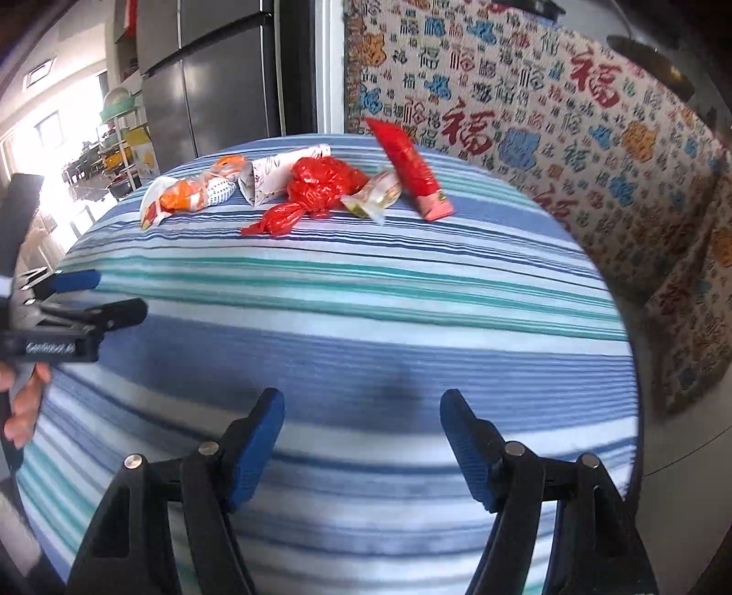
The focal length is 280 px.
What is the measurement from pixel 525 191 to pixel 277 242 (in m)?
0.58

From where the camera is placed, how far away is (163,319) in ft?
0.54

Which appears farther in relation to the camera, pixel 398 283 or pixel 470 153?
pixel 470 153

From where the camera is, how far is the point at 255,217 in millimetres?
241

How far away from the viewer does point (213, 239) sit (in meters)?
0.22

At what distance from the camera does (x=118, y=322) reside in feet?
0.46

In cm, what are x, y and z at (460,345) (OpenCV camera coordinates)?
(5.9, 1.8, 16.0)

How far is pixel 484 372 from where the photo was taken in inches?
5.83

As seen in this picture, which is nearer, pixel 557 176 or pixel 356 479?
pixel 356 479

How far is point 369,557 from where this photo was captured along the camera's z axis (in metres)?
0.09

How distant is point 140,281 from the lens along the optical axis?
0.611 feet

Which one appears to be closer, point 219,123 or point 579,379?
point 579,379

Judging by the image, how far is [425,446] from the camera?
122 mm

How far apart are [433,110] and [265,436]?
2.167 ft

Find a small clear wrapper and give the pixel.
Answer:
(378, 195)

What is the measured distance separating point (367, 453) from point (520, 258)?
0.21 m

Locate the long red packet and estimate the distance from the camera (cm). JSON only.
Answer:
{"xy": [410, 165], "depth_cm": 23.8}

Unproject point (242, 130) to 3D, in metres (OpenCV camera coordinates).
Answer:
(-0.359, -0.566, 0.668)

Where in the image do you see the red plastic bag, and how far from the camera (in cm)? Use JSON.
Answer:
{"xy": [316, 188], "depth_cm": 21.4}

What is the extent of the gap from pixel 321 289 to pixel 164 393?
0.395ft
